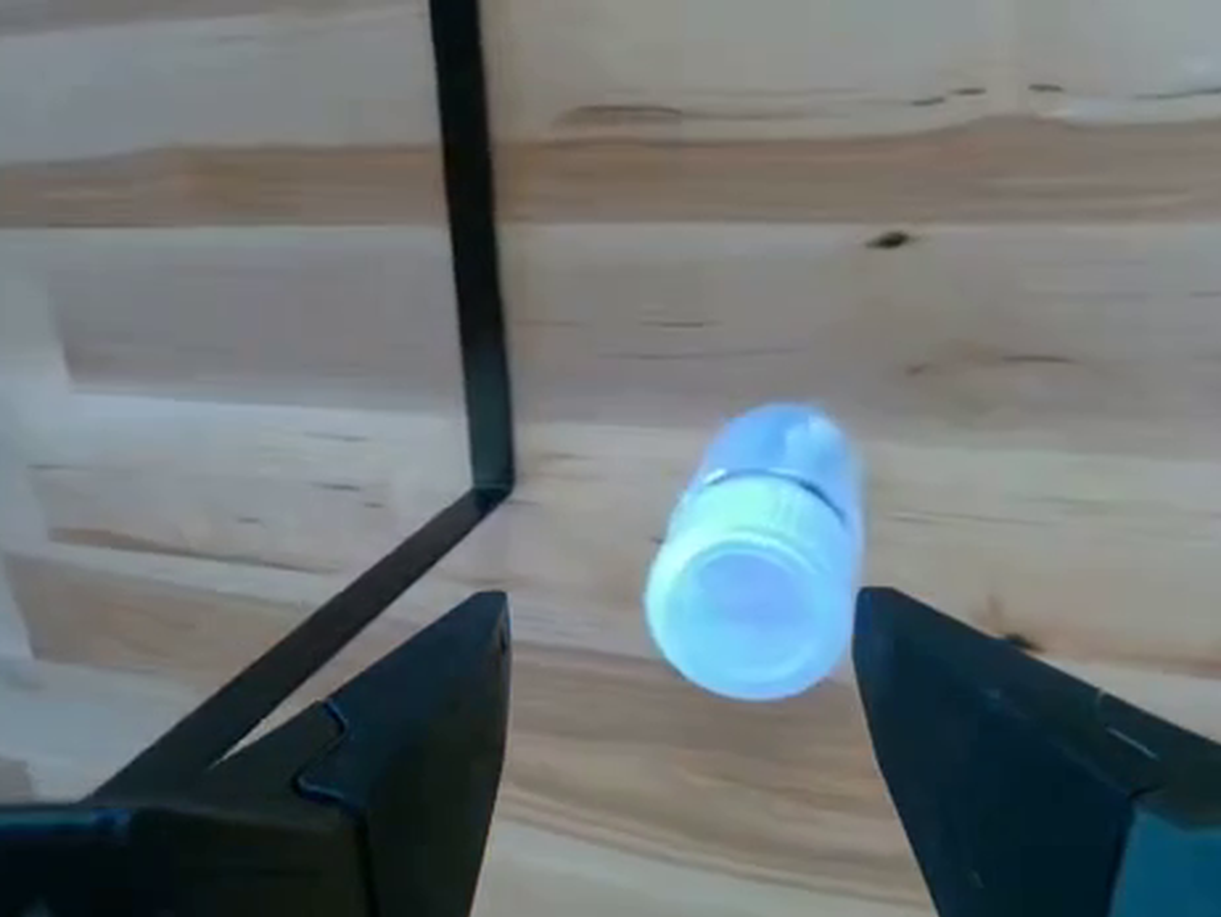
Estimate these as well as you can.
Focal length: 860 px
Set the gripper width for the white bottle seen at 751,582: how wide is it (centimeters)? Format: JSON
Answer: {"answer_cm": 3.0}
